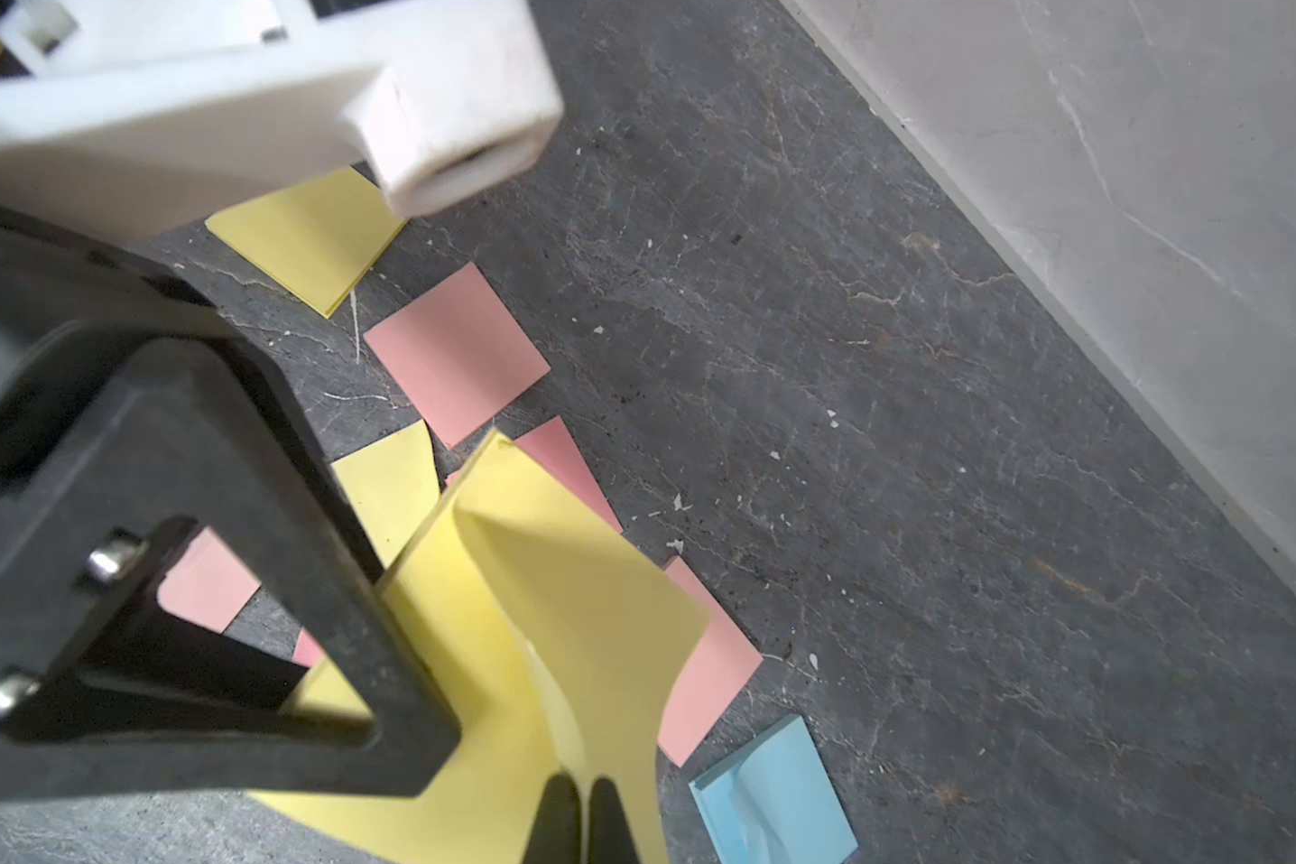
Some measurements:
[request] Is the pink square at <451, 346>'s width bigger than 10 centimetres?
[reply] No.
[request] Between the pink square at <451, 346> and the curled yellow page at <493, 552>, which is further from where the shot was taken?
[reply] pink square
